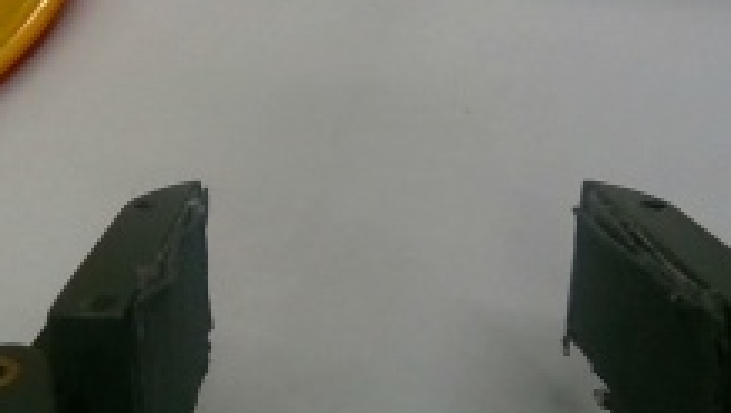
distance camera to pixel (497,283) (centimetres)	13.3
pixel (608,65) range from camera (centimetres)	16.0
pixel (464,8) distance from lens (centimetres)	17.0
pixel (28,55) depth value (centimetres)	16.5
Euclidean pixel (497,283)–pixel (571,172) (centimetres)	2.9
